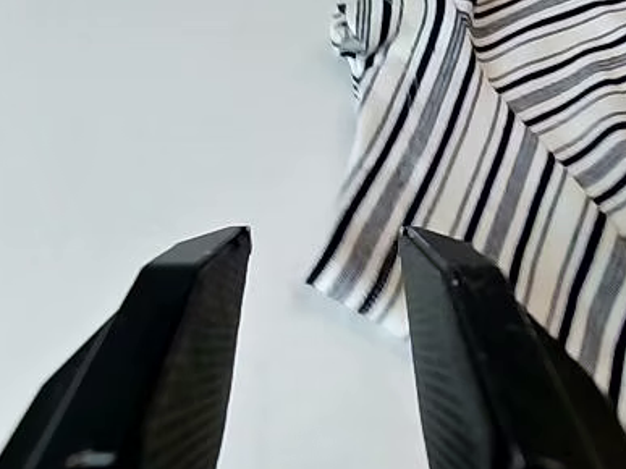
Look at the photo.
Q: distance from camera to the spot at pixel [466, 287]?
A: It's 6.9 centimetres away.
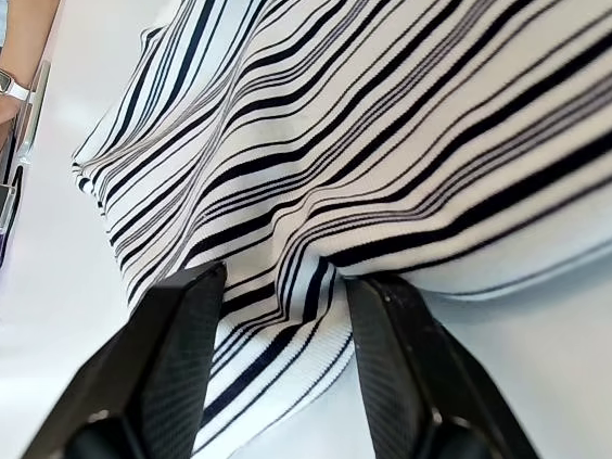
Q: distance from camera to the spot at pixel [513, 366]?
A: It's 6.9 centimetres away.
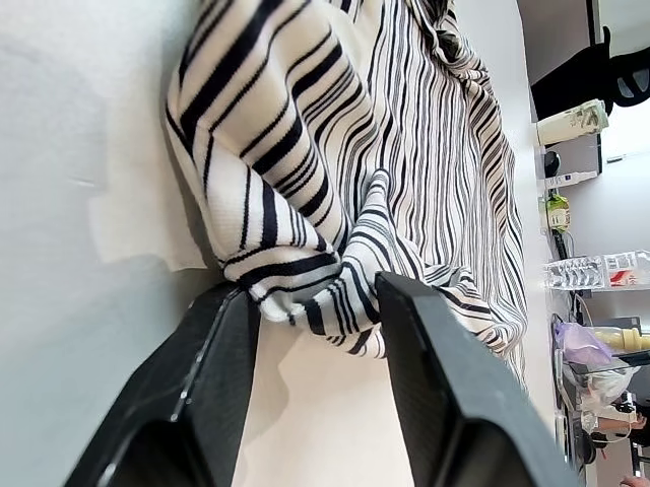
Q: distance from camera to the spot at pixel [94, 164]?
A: It's 7.3 centimetres away.
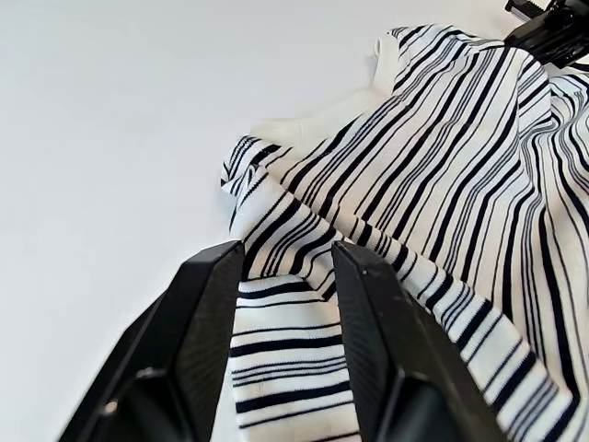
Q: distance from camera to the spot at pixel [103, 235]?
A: It's 11.9 centimetres away.
